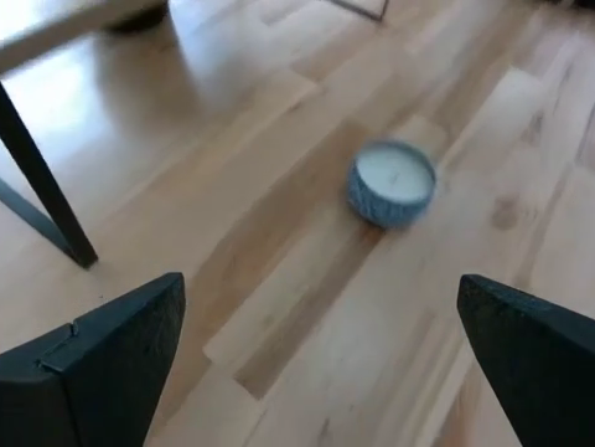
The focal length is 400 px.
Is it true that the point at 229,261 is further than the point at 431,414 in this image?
Yes

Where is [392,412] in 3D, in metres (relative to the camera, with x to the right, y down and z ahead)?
(0.054, 0.108, 0.229)

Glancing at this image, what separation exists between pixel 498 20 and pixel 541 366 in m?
0.53

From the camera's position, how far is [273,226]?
28.7cm

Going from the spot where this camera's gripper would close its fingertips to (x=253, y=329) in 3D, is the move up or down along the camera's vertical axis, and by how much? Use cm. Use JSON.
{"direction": "down", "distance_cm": 4.5}

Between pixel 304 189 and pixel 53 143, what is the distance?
0.20 meters

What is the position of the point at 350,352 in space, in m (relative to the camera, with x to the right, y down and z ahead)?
(0.032, 0.078, 0.245)

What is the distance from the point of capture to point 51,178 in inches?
7.41

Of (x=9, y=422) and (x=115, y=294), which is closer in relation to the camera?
(x=9, y=422)

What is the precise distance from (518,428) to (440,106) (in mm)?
352

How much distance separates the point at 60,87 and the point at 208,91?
0.13 m

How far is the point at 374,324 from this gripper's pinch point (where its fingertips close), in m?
0.16

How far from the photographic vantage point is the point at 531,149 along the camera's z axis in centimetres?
36.9

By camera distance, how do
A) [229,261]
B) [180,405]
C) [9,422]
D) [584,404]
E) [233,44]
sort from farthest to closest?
[233,44] → [229,261] → [180,405] → [584,404] → [9,422]

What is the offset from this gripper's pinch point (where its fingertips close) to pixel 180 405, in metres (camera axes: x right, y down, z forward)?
(-0.071, 0.079, 0.106)

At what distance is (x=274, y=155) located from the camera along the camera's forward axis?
32.4 cm

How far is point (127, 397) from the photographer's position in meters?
0.07

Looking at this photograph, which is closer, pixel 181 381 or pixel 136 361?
pixel 136 361

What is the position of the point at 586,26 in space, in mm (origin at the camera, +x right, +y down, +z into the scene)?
(361, -245, 510)

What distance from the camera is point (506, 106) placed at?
1.312ft

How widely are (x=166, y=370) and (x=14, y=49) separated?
0.13 metres

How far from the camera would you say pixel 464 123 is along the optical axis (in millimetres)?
377

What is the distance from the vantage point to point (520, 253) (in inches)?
11.94

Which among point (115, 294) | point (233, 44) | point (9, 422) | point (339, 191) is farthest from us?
point (233, 44)

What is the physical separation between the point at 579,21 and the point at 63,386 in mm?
663

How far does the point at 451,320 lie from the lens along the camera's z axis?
26.6cm

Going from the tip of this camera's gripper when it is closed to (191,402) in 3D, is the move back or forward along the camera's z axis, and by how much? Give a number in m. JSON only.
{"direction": "forward", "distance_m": 0.108}
